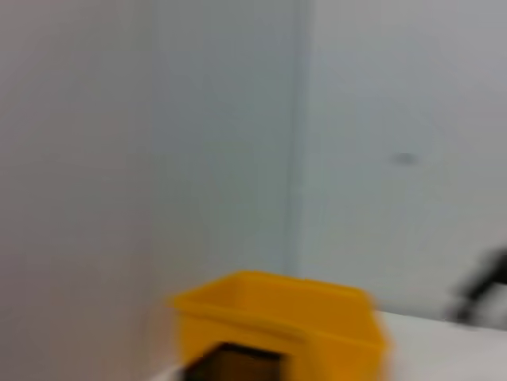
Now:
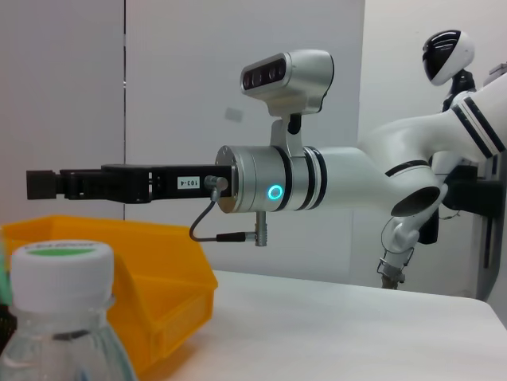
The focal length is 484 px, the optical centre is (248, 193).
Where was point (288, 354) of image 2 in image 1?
out of view
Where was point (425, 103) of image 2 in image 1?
out of view
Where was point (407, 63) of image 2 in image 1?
out of view
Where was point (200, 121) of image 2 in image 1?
[376, 167]
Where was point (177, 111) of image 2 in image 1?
[353, 158]
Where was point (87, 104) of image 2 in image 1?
[273, 161]
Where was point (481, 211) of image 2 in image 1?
out of view
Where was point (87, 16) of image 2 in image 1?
[273, 84]
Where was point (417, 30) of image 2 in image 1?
out of view
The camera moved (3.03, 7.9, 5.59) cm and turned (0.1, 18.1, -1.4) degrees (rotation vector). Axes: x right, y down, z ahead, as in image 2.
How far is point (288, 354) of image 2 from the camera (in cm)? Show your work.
Same point in image 1: out of view, so can't triangulate
Depth by eye ~ 49.4 cm
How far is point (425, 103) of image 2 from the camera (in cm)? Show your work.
Same point in image 1: out of view, so can't triangulate
Depth by eye ~ 239.4 cm
